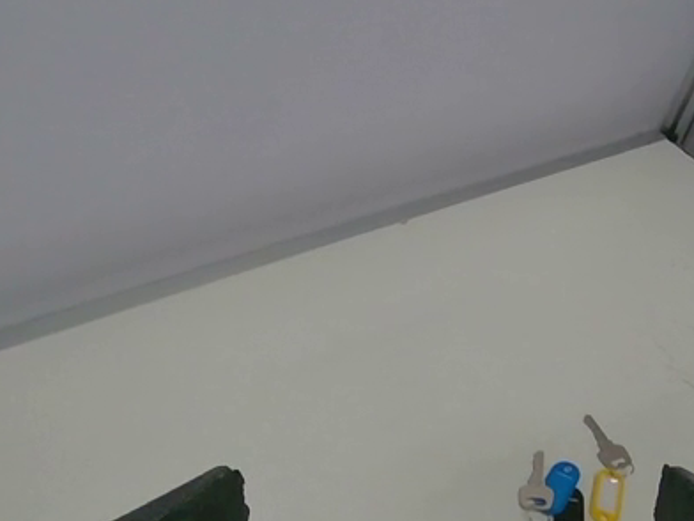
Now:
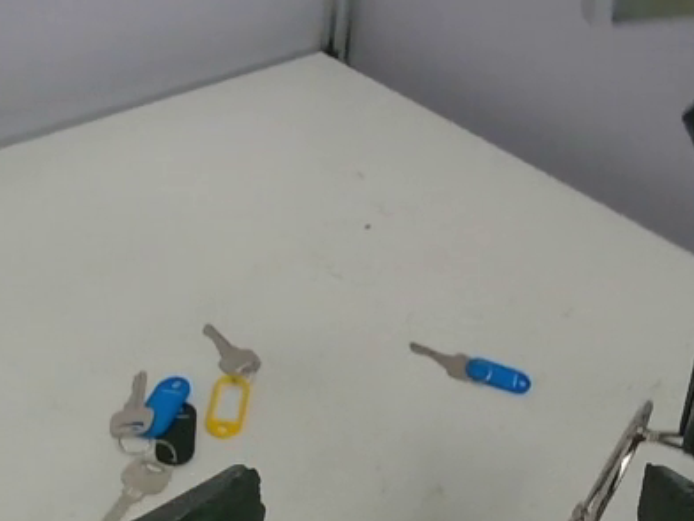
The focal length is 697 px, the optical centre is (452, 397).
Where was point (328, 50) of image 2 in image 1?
[669, 134]
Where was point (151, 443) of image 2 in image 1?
[549, 520]
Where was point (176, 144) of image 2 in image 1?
[550, 227]
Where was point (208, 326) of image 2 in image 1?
[587, 417]
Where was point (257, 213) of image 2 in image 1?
[621, 308]
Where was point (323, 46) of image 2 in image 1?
[664, 129]
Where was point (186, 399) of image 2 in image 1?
[576, 485]
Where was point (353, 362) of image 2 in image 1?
out of view
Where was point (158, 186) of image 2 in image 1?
[539, 269]
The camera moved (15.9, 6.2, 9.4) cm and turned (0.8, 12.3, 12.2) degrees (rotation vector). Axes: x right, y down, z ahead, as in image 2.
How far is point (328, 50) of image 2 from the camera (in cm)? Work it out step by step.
In image 1: (669, 134)
Lens distortion: small
With the camera's turn undone = (669, 134) rotated by (-0.8, -12.3, -12.2) degrees = (457, 131)
Parallax in x = 457 - 328 = 129 px
Pixels from centre = 457 - 452 = 5 px
Depth = (focal length * move right - pixels from centre * move ahead) / parallax = (697 * 15.9 - 5 * 9.4) / 129 = (11082.3 - 47) / 129 = 11035.3 / 129 = 85.5 cm
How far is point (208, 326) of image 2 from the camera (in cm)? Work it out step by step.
In image 1: (587, 417)
Lens distortion: small
With the camera's turn undone = (587, 417) rotated by (-0.8, -12.3, -12.2) degrees = (439, 414)
Parallax in x = 439 - 208 = 231 px
Pixels from centre = 439 - 452 = -13 px
Depth = (focal length * move right - pixels from centre * move ahead) / parallax = (697 * 15.9 - (-13) * 9.4) / 231 = (11082.3 - (-122.2)) / 231 = 11204.5 / 231 = 48.5 cm
